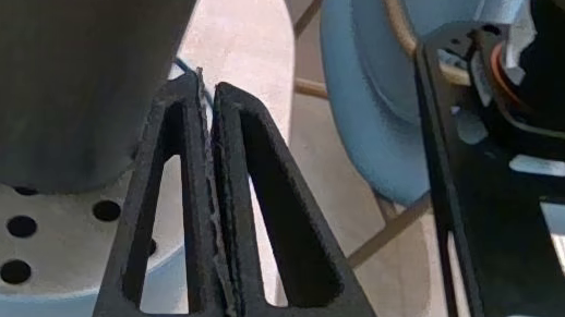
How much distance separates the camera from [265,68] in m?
0.36

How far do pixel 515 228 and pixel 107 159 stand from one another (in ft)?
0.80

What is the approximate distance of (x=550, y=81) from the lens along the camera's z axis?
403 millimetres

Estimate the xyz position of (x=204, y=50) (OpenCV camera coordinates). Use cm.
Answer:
(-4.1, -5.6, 35.9)

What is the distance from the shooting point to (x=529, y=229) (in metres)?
0.38

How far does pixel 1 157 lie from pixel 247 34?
20.3cm

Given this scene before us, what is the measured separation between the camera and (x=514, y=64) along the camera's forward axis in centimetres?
41.6

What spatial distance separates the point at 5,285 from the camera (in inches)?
6.99

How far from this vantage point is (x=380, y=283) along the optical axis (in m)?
1.24

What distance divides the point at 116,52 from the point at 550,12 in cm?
28.7

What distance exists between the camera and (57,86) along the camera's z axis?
16.6 cm

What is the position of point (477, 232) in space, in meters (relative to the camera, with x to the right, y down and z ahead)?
(0.091, 0.035, 0.371)

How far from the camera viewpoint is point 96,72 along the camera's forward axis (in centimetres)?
16.5

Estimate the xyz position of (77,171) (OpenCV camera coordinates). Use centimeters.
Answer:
(-5.8, 0.4, 19.5)

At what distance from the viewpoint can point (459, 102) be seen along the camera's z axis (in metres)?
0.44

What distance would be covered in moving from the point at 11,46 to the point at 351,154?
30.24 inches
